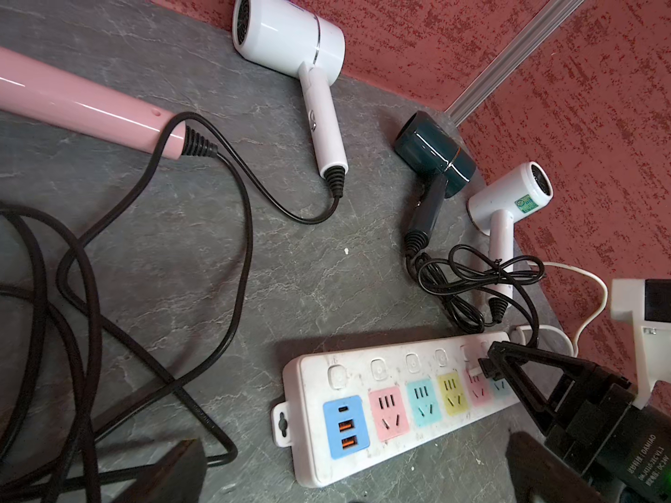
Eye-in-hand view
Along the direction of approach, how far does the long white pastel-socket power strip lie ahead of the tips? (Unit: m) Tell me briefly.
Around 0.110 metres to go.
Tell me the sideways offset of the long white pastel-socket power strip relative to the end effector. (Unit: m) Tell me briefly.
Just about 0.013 metres to the right.
